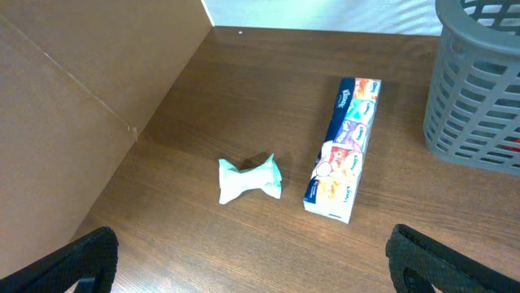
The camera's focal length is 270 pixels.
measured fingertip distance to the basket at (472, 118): 0.335 m
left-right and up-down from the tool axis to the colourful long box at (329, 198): Right by 0.106 m; down by 0.176 m
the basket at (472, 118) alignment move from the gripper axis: Right by 0.250 m; down by 0.032 m
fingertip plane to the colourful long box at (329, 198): 0.259 m
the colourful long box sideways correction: Right by 0.106 m
